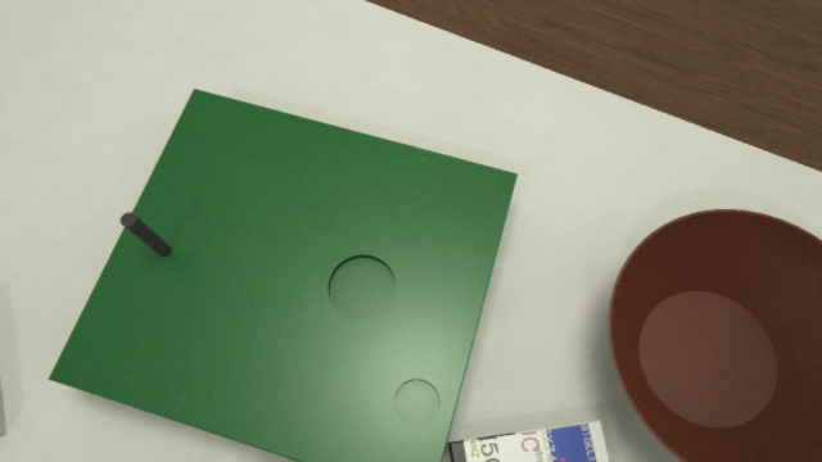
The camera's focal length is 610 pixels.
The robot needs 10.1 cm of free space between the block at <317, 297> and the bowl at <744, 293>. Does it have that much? No.
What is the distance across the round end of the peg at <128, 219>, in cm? 0.7
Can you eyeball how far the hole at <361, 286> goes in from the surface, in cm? 0.5
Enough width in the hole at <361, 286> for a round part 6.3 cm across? No.
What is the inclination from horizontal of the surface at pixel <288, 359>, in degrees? 0
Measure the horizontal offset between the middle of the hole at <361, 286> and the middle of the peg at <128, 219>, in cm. 10.0
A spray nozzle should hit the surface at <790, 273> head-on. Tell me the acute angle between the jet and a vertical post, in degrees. 57
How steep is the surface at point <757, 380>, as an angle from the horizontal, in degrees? 0
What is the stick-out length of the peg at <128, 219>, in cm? 4.2
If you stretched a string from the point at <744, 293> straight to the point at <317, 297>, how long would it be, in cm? 21.7
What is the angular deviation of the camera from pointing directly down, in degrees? 21
